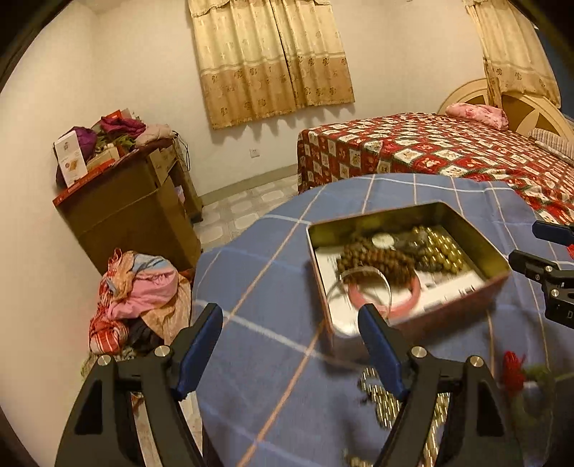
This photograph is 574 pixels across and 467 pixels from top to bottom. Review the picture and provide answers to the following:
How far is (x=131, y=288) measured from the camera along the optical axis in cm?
80.2

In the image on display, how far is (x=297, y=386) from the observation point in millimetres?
154

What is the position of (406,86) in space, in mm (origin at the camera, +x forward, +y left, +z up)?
(2006, -1532, 2102)

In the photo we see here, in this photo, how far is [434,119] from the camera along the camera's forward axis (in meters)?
1.240

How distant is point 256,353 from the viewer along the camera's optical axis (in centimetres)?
18.3

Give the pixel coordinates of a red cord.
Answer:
[511, 370]

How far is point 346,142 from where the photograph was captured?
85.3 centimetres

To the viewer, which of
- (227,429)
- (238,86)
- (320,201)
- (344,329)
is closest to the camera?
(227,429)

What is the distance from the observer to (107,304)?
0.749 metres

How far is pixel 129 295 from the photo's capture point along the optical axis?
31.13 inches

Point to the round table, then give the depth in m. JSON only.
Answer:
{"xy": [273, 273], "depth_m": 0.266}

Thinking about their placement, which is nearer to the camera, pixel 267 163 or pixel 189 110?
pixel 189 110

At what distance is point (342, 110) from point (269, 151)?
3.137 ft

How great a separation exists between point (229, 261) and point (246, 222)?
55.99 inches

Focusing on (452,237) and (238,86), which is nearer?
(452,237)

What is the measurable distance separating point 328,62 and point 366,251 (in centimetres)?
238.2

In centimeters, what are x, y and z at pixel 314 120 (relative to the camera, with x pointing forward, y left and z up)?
(205.7, -26.2, 135.1)

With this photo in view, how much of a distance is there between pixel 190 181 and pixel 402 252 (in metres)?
1.974

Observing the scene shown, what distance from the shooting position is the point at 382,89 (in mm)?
1997

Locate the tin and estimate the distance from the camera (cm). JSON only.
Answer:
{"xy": [463, 223], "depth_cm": 21.4}
